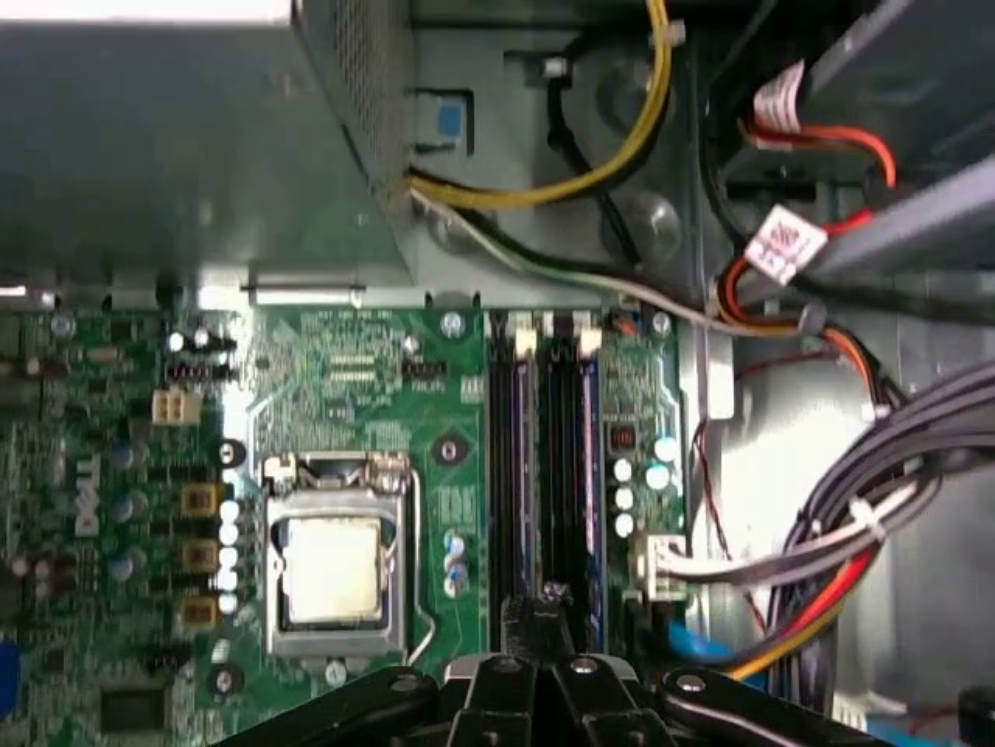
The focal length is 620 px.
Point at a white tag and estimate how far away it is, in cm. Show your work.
Pixel: (785, 241)
Edges: (760, 229), (809, 262)
Span in pixels = √((809 − 760)² + (262 − 229)²) = 59 px
Real span ≈ 1.4 cm
Depth = focal length × real span / span in pixels = 620 × 1.4 / 59 = 14.7 cm
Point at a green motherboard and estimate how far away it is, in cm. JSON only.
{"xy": [167, 439], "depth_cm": 20.8}
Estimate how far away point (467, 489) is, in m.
0.21
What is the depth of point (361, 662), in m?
0.20
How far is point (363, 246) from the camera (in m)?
0.17
